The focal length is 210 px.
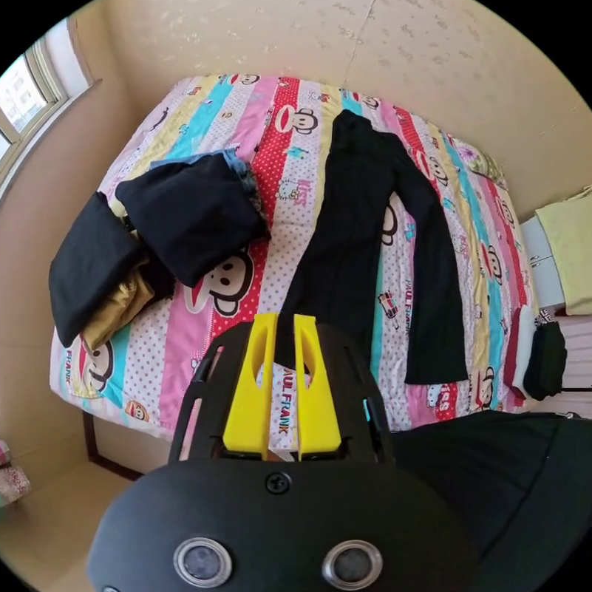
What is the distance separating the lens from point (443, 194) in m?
0.66

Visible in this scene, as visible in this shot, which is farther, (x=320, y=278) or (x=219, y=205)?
(x=320, y=278)

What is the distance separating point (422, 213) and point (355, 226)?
0.26 m

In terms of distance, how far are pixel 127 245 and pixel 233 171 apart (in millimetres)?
266

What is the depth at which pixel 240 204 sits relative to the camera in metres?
0.36

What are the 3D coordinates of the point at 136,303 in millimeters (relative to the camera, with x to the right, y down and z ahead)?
(-335, 6, 362)

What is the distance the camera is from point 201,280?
44.2 centimetres

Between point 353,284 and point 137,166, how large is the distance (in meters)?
0.75

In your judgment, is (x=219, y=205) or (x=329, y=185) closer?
(x=219, y=205)

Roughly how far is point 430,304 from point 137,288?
0.71 meters

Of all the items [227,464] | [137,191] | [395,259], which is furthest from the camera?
[395,259]

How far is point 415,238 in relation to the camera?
0.57 meters

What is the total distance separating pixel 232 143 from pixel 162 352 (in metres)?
0.65

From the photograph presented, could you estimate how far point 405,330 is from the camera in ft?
1.62

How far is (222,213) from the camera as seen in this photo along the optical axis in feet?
1.16

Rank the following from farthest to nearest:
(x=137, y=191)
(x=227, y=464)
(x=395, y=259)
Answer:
(x=395, y=259) > (x=137, y=191) > (x=227, y=464)

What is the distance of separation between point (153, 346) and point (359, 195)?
2.144ft

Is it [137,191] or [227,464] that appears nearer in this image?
[227,464]

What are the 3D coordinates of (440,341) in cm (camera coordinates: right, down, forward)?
(40.2, 11.5, 49.0)

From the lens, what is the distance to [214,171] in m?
0.37

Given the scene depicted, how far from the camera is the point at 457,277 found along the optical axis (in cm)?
55.0

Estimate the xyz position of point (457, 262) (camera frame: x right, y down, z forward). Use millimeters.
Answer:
(541, -129, 577)

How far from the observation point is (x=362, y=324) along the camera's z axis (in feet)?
1.50
